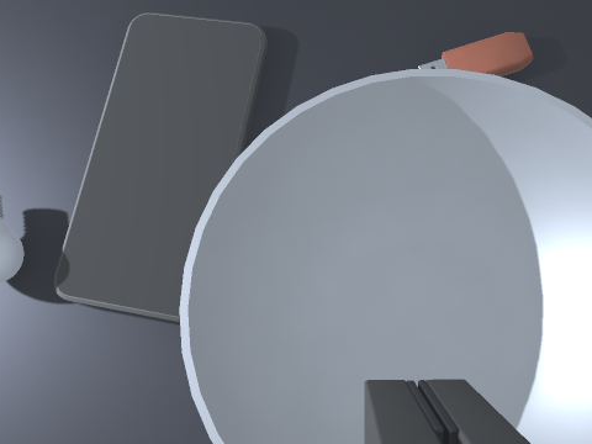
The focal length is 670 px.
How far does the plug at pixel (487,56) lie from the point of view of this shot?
About 29.6 centimetres.
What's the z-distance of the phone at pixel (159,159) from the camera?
I'd estimate 30.1 centimetres.
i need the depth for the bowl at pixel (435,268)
27.6 centimetres from the camera.
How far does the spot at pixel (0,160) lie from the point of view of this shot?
32.0 centimetres, roughly.
